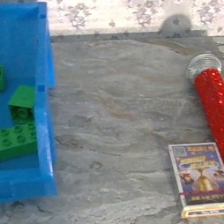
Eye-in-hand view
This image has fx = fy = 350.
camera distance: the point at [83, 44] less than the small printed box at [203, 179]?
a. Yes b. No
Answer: b
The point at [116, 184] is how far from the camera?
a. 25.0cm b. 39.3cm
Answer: b
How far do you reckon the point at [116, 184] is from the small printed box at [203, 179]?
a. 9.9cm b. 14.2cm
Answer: a
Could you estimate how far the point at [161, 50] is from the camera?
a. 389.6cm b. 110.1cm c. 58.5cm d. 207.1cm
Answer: c
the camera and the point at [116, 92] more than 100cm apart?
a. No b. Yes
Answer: a
